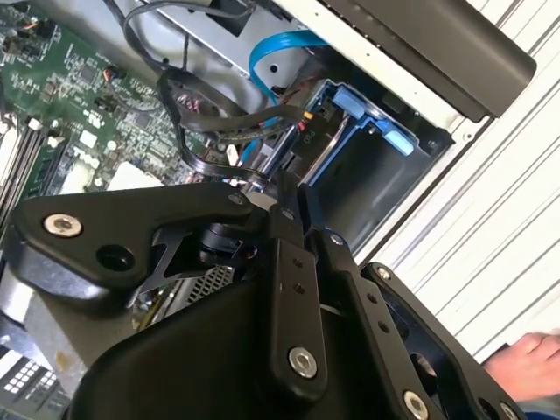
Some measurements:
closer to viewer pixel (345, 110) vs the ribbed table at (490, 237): pixel (345, 110)
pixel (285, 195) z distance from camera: 0.137 metres
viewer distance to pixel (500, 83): 0.153 metres
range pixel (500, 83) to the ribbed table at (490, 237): 0.250 metres
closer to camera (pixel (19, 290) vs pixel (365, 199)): pixel (19, 290)
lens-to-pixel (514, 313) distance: 0.387 metres
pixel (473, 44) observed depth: 0.150 metres
